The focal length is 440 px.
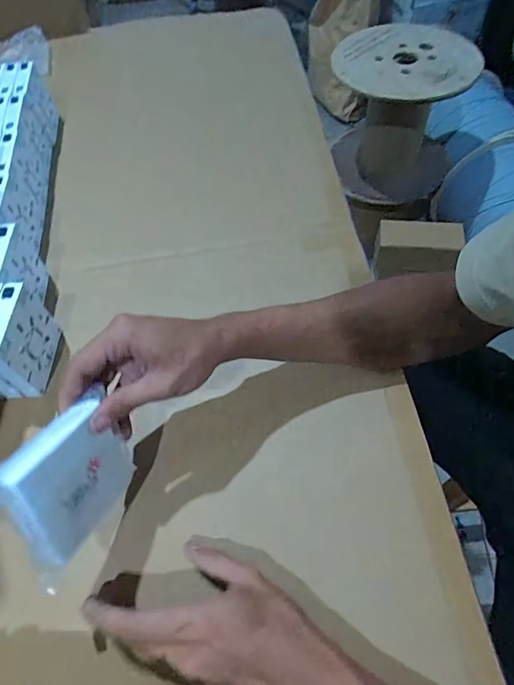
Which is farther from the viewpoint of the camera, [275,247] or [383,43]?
[383,43]

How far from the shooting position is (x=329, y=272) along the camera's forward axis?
21.33 inches

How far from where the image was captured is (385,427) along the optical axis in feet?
1.369

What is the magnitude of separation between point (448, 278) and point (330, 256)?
16.3cm

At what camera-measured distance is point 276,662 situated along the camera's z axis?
28.5 cm

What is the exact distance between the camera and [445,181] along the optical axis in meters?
1.207

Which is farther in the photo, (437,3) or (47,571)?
(437,3)

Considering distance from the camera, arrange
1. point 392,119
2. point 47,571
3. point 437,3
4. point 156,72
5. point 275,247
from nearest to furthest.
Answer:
point 47,571 < point 275,247 < point 156,72 < point 392,119 < point 437,3

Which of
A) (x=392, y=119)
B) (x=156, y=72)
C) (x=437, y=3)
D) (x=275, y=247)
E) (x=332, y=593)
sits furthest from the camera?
(x=437, y=3)

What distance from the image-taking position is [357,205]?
1.218 meters

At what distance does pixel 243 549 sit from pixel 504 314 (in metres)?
0.288

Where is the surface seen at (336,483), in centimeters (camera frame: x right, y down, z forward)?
(7.2, 12.9, 39.9)

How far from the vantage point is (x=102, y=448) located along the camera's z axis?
0.343 metres

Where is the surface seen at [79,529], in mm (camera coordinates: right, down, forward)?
(-131, 138, 323)

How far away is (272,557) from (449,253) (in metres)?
0.979

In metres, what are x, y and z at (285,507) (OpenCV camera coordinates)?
(0.026, 0.147, 0.387)

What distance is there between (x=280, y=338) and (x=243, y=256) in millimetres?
190

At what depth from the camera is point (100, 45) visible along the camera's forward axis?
0.847 m

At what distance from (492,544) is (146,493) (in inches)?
15.43

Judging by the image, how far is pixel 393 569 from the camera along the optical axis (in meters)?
0.352

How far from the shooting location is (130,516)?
39.4 cm

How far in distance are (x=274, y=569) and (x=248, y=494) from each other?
0.064 meters

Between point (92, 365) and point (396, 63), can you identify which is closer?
point (92, 365)
